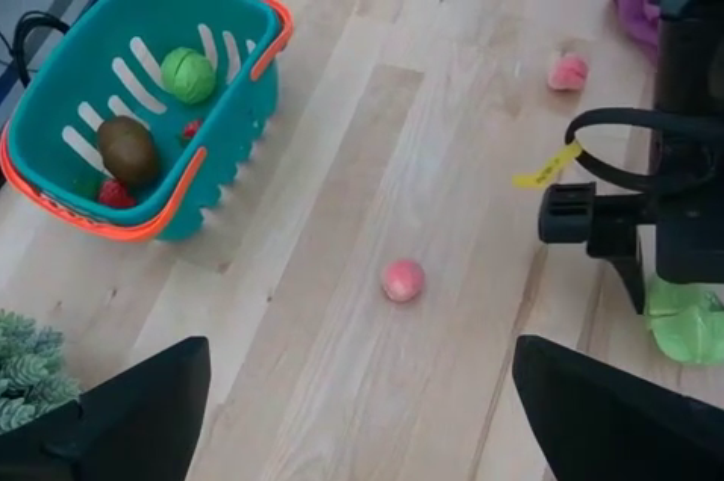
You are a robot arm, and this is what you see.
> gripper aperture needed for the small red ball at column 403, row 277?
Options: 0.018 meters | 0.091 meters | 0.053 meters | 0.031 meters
0.031 meters
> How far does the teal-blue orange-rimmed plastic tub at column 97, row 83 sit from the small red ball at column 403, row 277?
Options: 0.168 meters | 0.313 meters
0.313 meters
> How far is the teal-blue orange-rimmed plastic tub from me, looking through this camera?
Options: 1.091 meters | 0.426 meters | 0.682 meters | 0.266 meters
0.426 meters
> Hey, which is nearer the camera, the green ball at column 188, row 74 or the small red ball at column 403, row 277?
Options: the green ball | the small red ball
the small red ball
